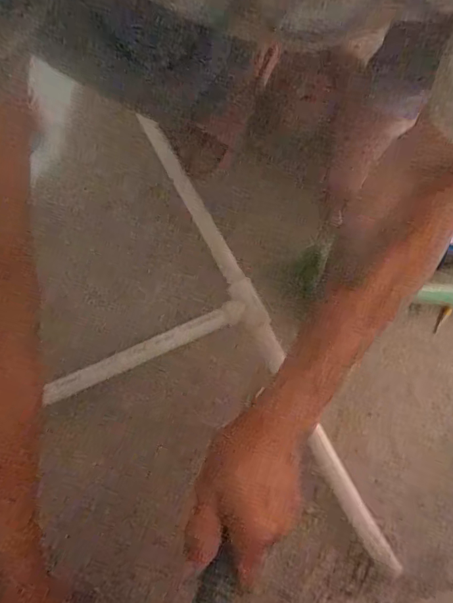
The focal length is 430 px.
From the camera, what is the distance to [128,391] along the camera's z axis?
44.9cm

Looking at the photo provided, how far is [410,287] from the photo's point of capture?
12.40 inches

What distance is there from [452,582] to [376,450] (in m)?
0.13

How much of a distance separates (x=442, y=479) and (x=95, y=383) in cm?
36.8

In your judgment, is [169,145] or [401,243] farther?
[169,145]

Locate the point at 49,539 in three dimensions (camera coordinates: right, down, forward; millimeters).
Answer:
(-164, 221, 394)

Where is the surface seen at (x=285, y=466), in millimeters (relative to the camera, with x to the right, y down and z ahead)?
(41, 115, 301)

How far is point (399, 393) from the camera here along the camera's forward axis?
0.48 m

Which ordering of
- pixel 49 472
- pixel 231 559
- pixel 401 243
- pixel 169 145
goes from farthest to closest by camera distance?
pixel 169 145
pixel 49 472
pixel 401 243
pixel 231 559

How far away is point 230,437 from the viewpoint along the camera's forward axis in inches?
12.39

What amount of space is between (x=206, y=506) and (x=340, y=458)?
197 mm

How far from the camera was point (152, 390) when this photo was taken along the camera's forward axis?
0.45 meters

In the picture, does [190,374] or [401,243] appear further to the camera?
[190,374]

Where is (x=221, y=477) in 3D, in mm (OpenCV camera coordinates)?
(-3, 124, 302)

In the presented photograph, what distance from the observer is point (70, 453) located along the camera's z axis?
1.389ft

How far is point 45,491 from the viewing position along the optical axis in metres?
0.40

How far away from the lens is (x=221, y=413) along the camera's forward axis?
0.46 meters

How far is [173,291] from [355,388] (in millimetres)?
232

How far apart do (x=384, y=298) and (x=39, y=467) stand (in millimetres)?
345

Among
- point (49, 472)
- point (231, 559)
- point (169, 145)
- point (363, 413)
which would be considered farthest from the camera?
point (169, 145)

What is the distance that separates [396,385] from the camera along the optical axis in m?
0.48

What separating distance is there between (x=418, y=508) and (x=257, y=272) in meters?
0.30
